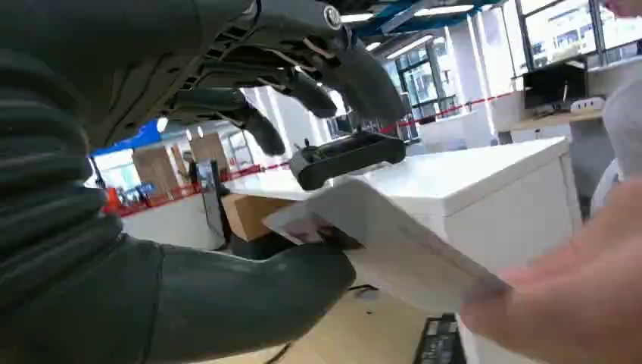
Query: camera to the spot at pixel (462, 233) distance pls
Use centimeters. Round it. Leave out the unit.
Result: 28
Query: What's the depth of the spot at pixel (496, 258) in this frame? Use centimeters. Round it. Leave out the unit.
Result: 31
Query: Report the depth value at the spot at pixel (525, 257). Use centimeters. Round it. Leave out the unit.
Result: 34
Query: The spot at pixel (496, 258) from the spot at pixel (525, 257), distance? Use centimeters. Round it. Leave out the unit.
Result: 5
